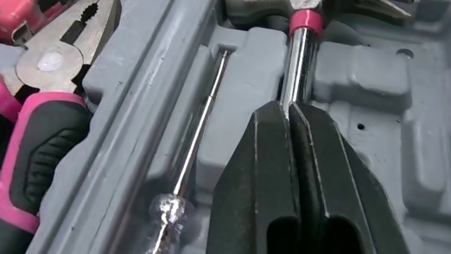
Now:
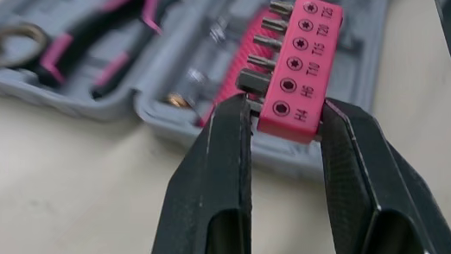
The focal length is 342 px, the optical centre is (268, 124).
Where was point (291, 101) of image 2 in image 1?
moved
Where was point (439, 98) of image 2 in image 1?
out of view
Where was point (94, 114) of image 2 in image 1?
out of view
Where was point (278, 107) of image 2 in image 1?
moved
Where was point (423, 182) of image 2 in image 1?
on the gripper
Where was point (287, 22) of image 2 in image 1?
moved
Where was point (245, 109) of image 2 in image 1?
on the gripper
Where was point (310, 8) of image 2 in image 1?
moved
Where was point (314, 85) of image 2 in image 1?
moved
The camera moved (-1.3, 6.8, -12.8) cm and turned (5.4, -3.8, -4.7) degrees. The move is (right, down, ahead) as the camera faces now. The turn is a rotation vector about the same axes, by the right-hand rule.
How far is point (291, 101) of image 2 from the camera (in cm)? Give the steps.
In image 1: it moved, so can't triangulate
Depth ~ 9.5 cm
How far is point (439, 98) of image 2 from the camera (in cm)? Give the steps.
In image 1: out of view, so can't triangulate
Depth ~ 22.3 cm
